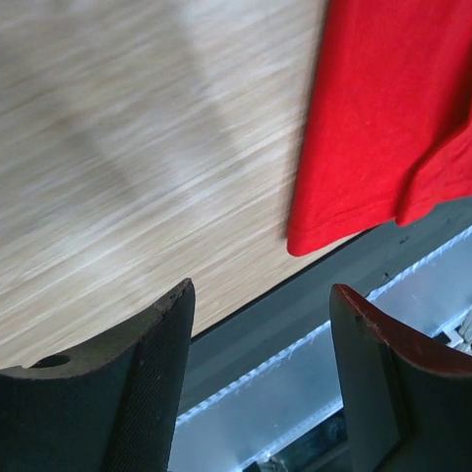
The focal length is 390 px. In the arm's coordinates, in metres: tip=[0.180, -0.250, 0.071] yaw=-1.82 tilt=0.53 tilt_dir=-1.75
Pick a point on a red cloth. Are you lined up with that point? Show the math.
Red cloth: at (431, 92)
Spot straight below the gripper: (199, 192)
Error right in the picture: about 0.135 m
Error up in the picture: about 0.021 m
Picture right, in the arm's axes = (cos(yaw), sin(yaw)) = (cos(-1.82), sin(-1.82)) = (-0.247, -0.969)
Picture up, in the arm's axes = (-sin(yaw), cos(yaw)) = (0.969, -0.247)
Move = error right * picture right + error up * picture up = 0.135 * (-0.247, -0.969) + 0.021 * (0.969, -0.247) = (-0.013, -0.136) m
Target = tip + move = (0.180, -0.250) + (-0.013, -0.136) = (0.167, -0.386) m
Length of the move = sqrt((-0.013)^2 + (-0.136)^2) = 0.137 m
Lined up (within 0.02 m)? 0.137 >= 0.02, so no
